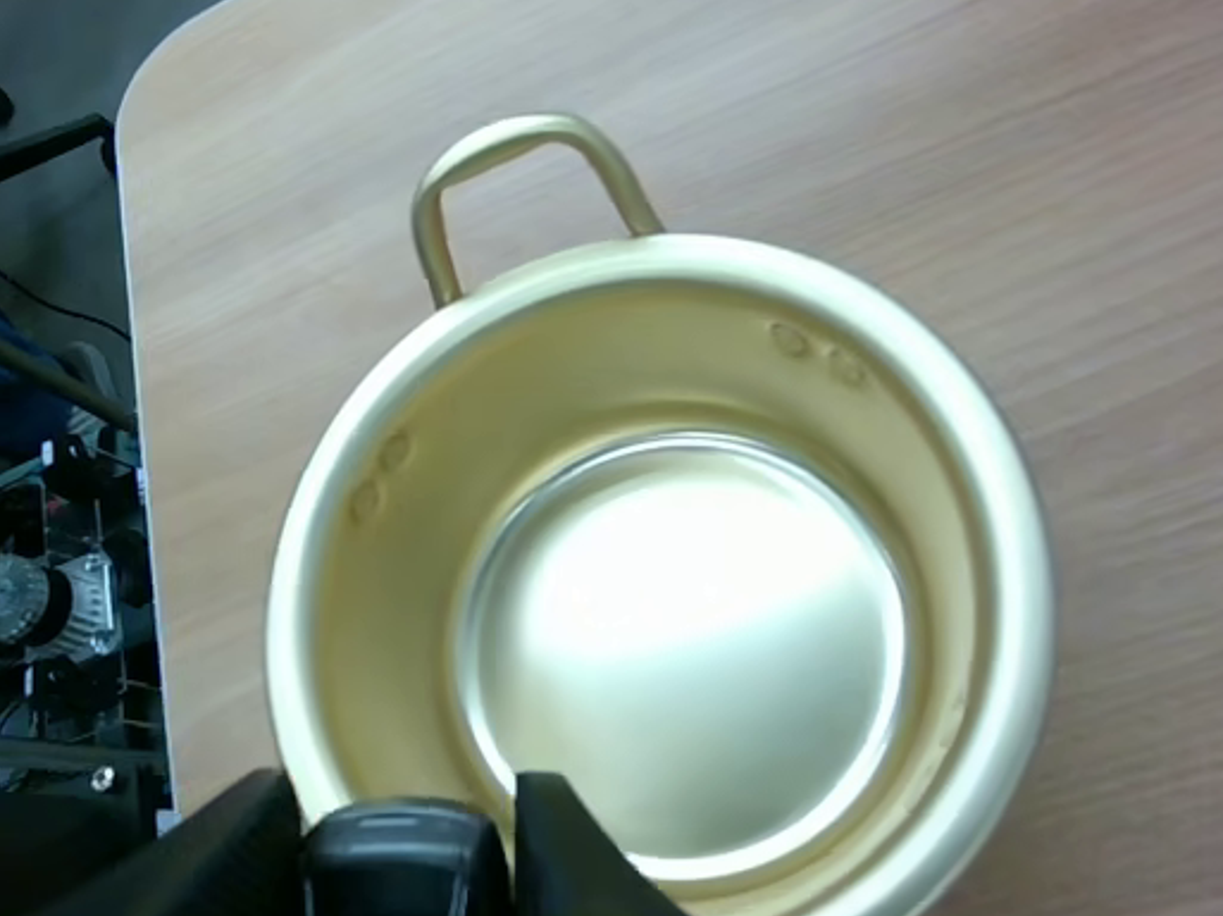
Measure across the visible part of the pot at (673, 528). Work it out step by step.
Actual size ≈ 16.2 cm
Edge pixels: (333, 424), (1042, 711)
Size in the image = sqrt((1042 - 333)^2 + (711 - 424)^2) = 765 px
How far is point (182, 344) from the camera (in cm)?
35.1
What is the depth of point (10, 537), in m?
1.136
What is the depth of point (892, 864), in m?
0.149
